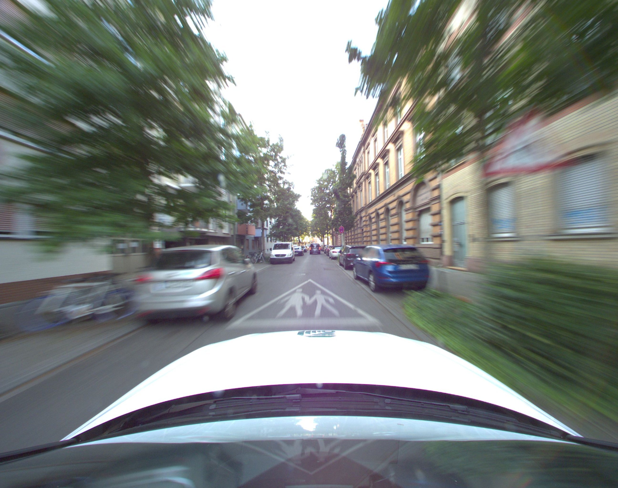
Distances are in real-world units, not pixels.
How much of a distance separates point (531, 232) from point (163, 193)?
11.1m

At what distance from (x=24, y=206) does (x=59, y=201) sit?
49 cm

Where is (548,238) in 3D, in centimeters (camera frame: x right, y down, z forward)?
(656, -12, 646)

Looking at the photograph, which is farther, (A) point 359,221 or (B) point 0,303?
(A) point 359,221

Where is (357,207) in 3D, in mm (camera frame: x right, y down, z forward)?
(6770, -5261, 35470)

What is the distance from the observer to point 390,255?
676cm

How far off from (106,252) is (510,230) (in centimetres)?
1108

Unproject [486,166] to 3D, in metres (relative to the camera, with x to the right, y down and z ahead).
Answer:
(2.08, -0.91, 2.77)

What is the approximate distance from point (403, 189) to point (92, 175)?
53.9 ft

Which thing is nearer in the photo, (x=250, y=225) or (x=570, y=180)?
(x=570, y=180)

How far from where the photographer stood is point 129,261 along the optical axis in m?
10.8

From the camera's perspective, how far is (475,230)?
9364 mm

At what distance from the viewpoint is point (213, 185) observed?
6505 mm

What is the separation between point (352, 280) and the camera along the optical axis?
9598 mm

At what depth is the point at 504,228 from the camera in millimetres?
8184

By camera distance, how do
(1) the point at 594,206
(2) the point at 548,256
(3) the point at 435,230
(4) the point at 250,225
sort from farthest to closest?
(4) the point at 250,225
(3) the point at 435,230
(2) the point at 548,256
(1) the point at 594,206

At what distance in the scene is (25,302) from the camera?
647 cm

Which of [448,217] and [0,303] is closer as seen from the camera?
[0,303]

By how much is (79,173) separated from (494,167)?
8218mm

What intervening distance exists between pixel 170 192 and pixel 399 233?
15583 mm

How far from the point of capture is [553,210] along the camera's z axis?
6341mm

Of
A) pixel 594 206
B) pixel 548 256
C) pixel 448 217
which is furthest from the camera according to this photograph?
pixel 448 217

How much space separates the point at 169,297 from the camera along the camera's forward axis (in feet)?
14.2
